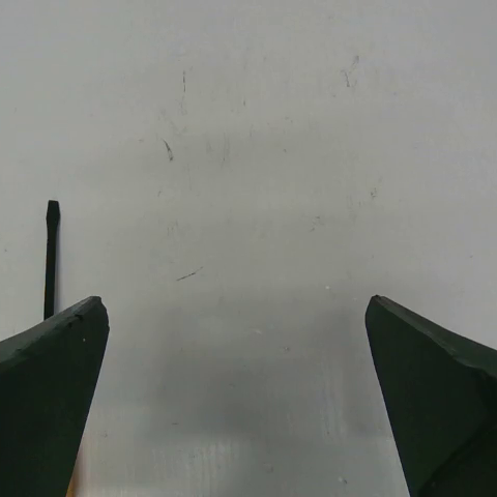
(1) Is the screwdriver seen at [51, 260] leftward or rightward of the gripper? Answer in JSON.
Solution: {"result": "left"}
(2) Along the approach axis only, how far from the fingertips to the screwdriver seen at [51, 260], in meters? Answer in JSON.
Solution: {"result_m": 0.056}
